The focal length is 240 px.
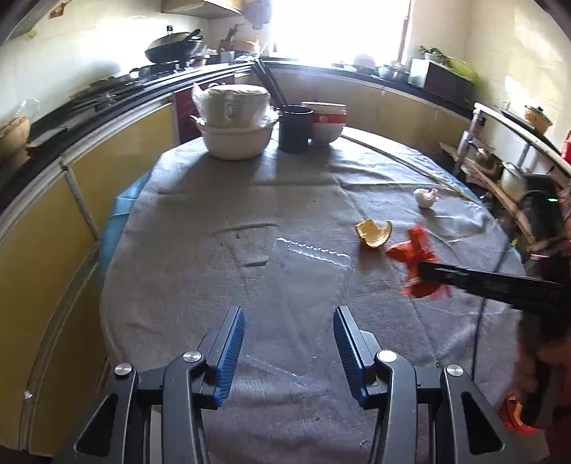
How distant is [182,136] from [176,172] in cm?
34.5

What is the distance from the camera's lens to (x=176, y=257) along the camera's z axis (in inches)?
11.44

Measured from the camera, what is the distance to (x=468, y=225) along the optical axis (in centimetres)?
40.5

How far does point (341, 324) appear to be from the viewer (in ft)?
0.329

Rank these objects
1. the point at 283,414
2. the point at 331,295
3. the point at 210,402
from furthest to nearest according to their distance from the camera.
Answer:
the point at 283,414 > the point at 331,295 > the point at 210,402

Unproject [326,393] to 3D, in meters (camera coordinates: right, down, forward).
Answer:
(0.039, 0.151, 0.184)

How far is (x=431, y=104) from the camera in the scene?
1.228 m

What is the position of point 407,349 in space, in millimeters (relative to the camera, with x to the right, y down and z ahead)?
(139, 130, 218)

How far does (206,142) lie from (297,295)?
45.9cm

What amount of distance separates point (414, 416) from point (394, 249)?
21.2cm

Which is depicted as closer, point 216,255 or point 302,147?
point 216,255

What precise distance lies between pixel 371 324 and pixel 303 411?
0.125 meters

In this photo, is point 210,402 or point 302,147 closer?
point 210,402

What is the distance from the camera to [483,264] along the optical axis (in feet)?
1.068

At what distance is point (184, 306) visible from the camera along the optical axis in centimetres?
24.1

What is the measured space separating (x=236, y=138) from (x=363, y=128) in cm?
129.8

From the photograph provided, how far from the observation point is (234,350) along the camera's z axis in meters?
0.090

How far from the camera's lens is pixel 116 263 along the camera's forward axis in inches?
10.49

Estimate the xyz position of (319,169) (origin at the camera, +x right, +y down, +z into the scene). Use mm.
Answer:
(71, -133, 488)

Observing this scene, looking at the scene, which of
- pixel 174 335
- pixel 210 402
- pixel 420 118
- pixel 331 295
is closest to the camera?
pixel 210 402

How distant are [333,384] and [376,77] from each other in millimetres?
1775

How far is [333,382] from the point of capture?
19.2 centimetres

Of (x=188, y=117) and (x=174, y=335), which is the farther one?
(x=188, y=117)
